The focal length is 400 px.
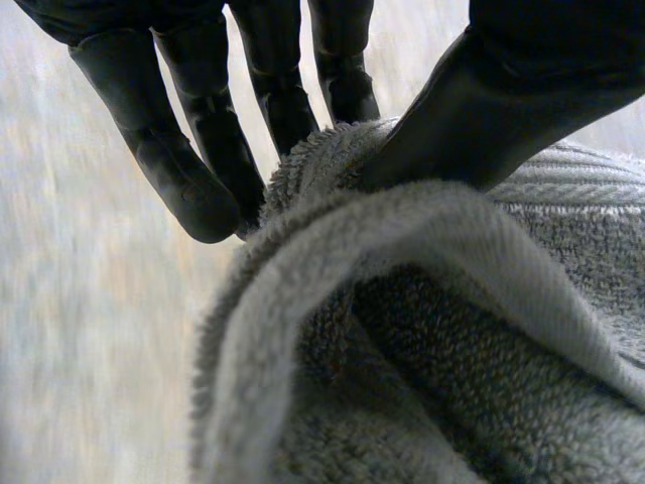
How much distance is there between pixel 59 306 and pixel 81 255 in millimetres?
72

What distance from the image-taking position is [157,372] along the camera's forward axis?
1.764 ft

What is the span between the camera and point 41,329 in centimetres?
52.4

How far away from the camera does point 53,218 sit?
1.780 ft

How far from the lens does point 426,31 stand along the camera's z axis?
571 millimetres

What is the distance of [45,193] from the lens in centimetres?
54.5

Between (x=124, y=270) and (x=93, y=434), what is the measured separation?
0.22 m

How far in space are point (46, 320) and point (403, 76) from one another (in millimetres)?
598

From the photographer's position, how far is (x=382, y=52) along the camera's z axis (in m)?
0.57

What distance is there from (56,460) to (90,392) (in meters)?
0.09

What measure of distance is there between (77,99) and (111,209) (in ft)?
0.56

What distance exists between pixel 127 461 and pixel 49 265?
0.28m

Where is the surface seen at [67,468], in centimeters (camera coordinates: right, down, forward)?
(-33.3, 29.0, 50.9)

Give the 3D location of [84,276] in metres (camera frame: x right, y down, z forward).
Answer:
(-0.328, 0.043, 0.539)

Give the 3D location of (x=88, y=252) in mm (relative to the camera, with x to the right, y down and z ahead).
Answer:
(-325, 10, 543)

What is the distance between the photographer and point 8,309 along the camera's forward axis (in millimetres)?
521

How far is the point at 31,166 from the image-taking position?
547 millimetres

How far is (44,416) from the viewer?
512mm
